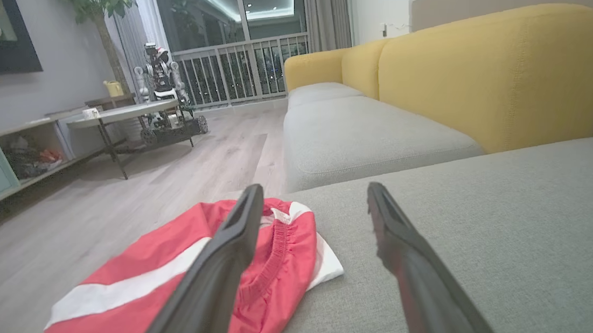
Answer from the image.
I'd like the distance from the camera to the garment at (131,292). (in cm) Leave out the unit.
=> 29.0
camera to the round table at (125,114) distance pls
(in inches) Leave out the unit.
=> 77.9
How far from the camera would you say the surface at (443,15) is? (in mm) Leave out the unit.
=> 1403
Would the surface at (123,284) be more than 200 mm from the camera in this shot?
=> Yes.
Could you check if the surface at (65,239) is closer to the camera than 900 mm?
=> No.
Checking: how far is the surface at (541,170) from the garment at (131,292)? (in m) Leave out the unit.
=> 0.637
